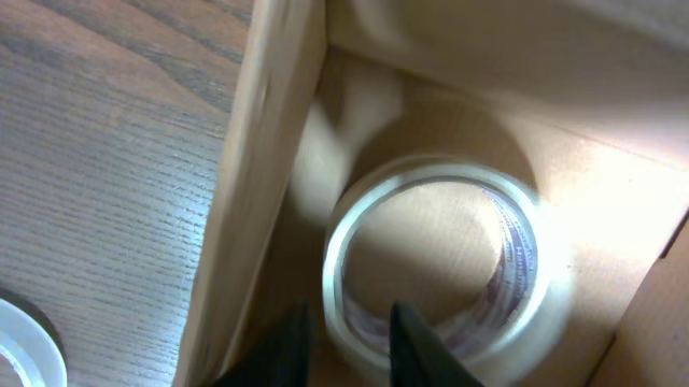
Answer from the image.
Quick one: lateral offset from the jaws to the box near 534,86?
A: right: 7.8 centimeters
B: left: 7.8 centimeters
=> A
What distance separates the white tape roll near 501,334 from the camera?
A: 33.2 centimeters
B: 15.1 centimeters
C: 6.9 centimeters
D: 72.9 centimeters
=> B
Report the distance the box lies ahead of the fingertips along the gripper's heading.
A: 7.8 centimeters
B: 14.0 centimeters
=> A
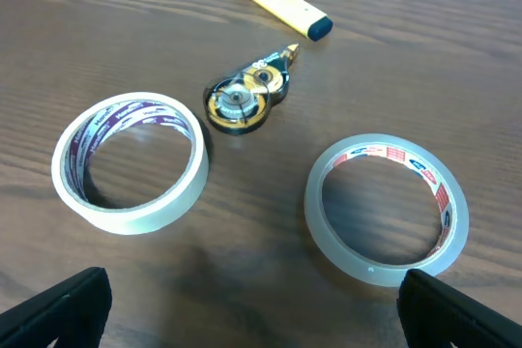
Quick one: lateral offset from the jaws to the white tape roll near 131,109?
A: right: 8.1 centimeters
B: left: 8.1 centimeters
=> B
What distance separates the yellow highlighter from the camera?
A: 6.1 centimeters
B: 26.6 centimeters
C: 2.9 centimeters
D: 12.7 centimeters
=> B
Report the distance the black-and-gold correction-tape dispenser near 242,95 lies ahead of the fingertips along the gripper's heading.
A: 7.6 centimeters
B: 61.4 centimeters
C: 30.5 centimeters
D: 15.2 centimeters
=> D
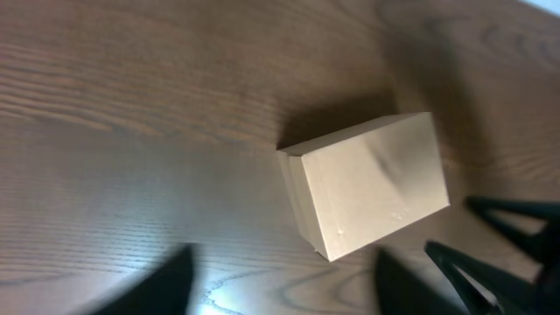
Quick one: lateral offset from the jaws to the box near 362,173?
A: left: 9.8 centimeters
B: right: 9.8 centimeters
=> B
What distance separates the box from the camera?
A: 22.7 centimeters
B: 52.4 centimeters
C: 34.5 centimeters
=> C
